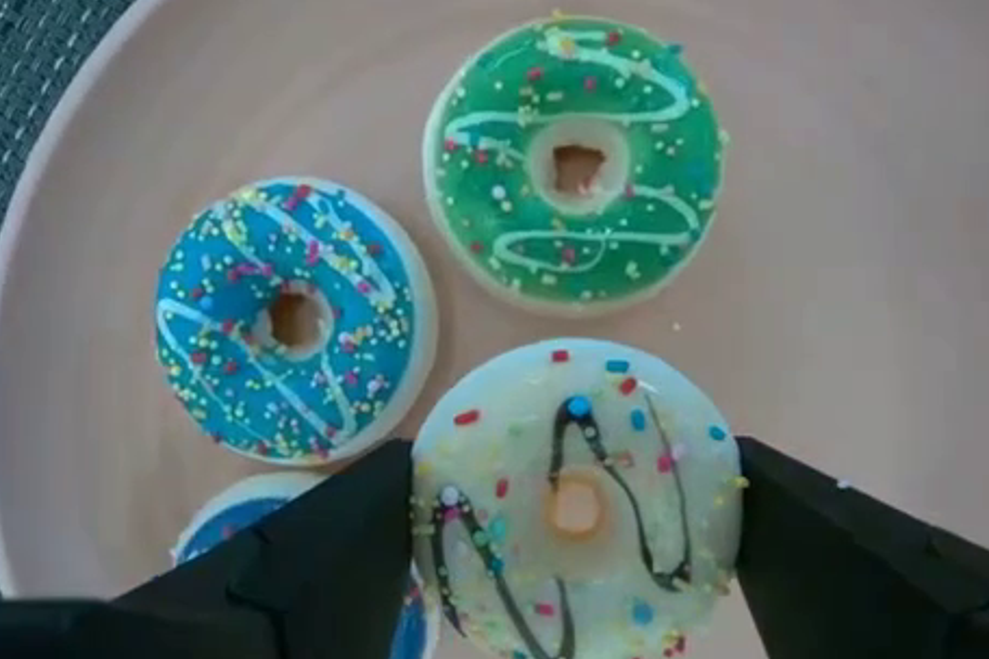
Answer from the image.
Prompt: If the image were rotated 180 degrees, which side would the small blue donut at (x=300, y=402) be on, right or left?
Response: right

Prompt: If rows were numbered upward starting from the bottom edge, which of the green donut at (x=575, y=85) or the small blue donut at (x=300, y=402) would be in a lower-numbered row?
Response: the small blue donut

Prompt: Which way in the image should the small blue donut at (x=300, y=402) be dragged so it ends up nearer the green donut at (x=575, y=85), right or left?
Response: right

